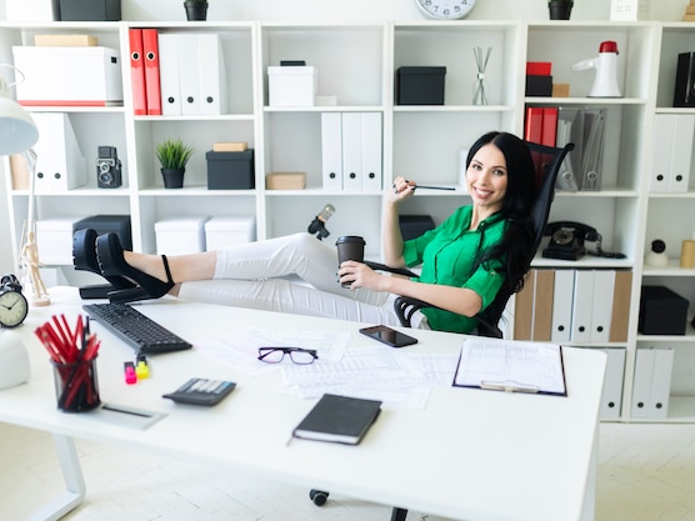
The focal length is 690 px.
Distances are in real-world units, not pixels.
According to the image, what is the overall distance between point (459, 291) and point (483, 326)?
0.71ft

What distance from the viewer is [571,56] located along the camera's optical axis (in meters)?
3.47

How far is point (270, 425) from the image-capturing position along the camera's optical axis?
1382 millimetres

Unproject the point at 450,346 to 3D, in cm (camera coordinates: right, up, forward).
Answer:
(27, -23, 185)

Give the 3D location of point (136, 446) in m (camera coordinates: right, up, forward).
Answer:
(-0.40, -0.36, 1.33)

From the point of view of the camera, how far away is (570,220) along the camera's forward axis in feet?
11.9

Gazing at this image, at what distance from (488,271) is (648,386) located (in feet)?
5.61

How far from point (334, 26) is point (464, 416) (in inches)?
93.8

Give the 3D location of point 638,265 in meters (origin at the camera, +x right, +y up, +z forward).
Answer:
(1.39, -0.02, 3.34)

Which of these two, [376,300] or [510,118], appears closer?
[376,300]

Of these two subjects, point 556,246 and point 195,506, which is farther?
point 556,246

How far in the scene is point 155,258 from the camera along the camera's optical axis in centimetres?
233

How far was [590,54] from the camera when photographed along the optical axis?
3.46 meters

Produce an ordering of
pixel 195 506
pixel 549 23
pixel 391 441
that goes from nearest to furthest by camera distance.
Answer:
1. pixel 391 441
2. pixel 195 506
3. pixel 549 23

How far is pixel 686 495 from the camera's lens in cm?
277

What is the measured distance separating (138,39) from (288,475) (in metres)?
2.57

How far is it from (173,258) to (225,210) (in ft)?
4.41

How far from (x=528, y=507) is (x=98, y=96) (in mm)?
2850

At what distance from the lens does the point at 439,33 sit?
11.3 ft

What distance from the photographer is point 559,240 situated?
3.45 meters

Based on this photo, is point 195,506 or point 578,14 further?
point 578,14

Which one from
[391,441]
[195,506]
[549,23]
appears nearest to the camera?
[391,441]

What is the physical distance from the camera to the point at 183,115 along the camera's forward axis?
129 inches
